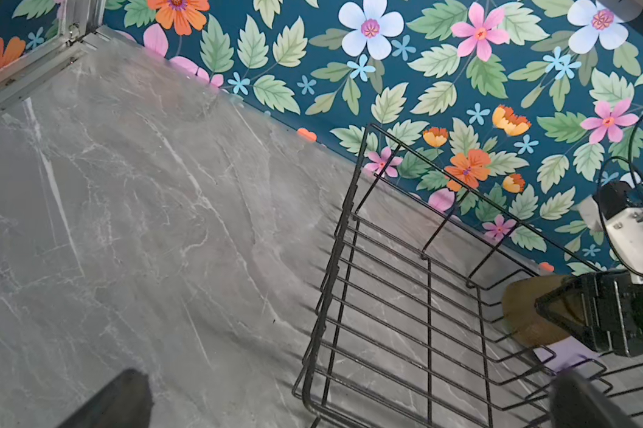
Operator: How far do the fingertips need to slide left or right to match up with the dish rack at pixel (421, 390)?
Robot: 7.7 cm right
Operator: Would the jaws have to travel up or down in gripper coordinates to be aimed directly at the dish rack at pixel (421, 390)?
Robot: Down
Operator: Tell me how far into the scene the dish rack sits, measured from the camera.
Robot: About 42.6 cm
